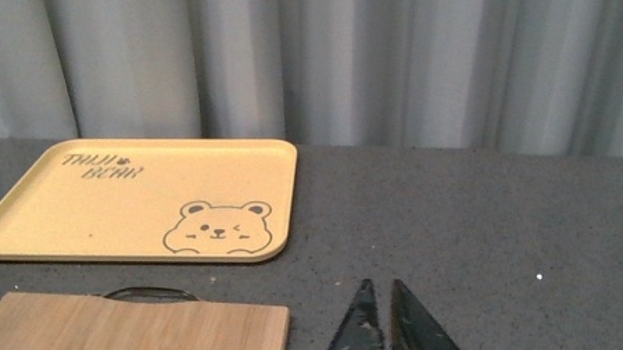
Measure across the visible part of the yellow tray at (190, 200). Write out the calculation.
True span ≈ 31.5 cm
Opposite edges: (3, 200), (290, 200)
Span in pixels = 290 - 3 = 287 px
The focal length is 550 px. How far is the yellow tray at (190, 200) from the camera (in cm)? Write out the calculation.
Depth = focal length · true span / span in pixels = 550 · 31.5 / 287 = 60.4 cm
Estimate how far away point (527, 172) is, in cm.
67.0
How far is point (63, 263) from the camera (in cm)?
53.0
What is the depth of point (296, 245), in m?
0.547
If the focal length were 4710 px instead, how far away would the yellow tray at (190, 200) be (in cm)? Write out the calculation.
Depth = focal length · true span / span in pixels = 4710 · 31.5 / 287 = 517.0 cm
